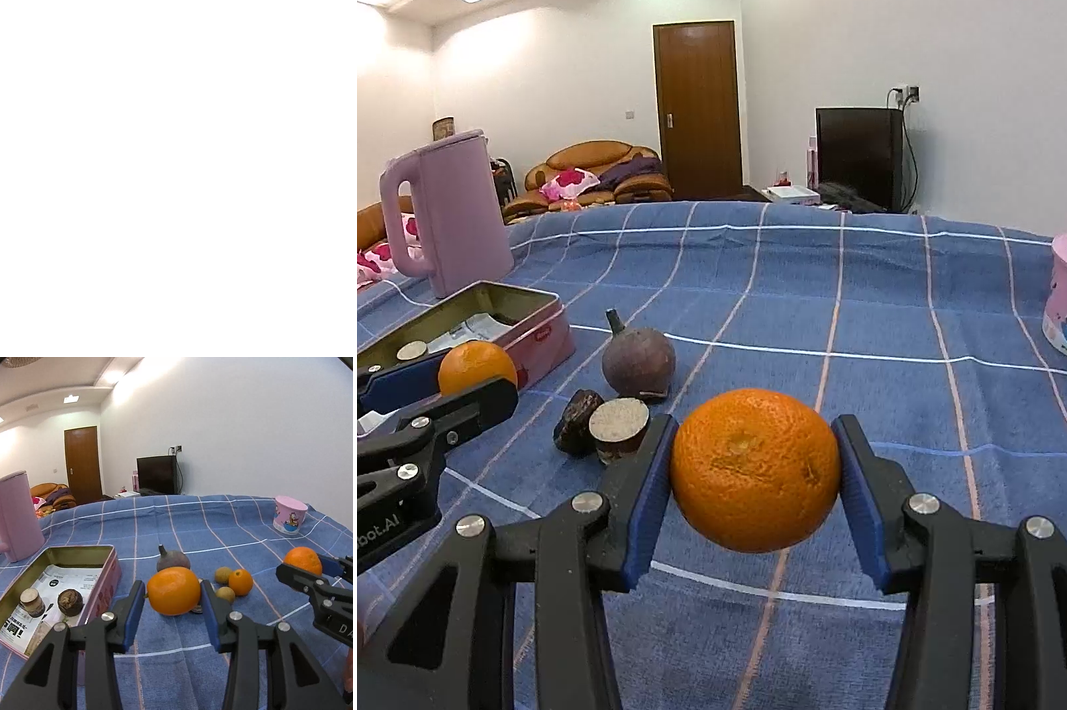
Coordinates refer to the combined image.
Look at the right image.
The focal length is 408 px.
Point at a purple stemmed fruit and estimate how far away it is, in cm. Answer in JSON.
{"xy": [639, 362], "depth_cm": 23.9}
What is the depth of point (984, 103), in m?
1.06
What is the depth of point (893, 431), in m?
0.22
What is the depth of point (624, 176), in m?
3.31
